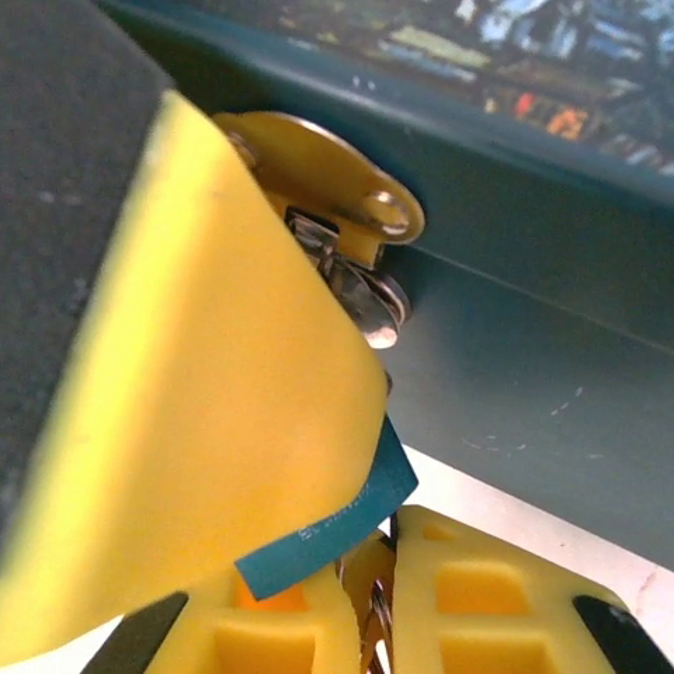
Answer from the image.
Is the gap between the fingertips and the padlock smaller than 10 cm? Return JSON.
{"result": true}
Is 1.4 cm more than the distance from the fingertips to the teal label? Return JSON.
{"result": false}
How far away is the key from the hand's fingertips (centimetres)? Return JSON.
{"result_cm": 1.9}
